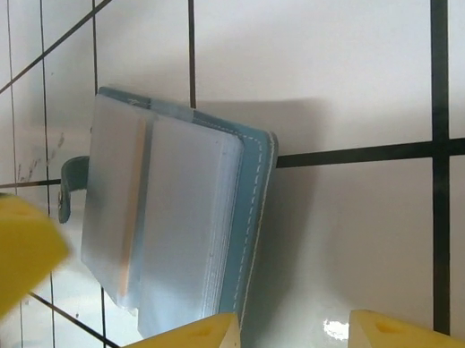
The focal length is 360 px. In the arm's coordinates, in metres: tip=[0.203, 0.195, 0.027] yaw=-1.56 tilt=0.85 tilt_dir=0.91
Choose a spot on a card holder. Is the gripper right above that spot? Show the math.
Card holder: pixel (177, 174)
Spot straight below the gripper: (331, 314)
Offset right in the picture ≈ -0.047 m
Offset up in the picture ≈ 0.045 m
Picture right, in the arm's axes = (cos(yaw), sin(yaw)) = (cos(-1.56), sin(-1.56)) = (0.011, -1.000)
Picture up, in the arm's axes = (-sin(yaw), cos(yaw)) = (1.000, 0.011)
Move = offset right × picture right + offset up × picture up = -0.047 × (0.011, -1.000) + 0.045 × (1.000, 0.011) = (0.044, 0.047) m
Target = tip + move = (0.203, 0.195) + (0.044, 0.047) = (0.247, 0.242) m
Distance to move = √(0.044² + 0.047²) = 0.064 m
Lined up (within 0.02 m)? 0.064 ≥ 0.02, so no
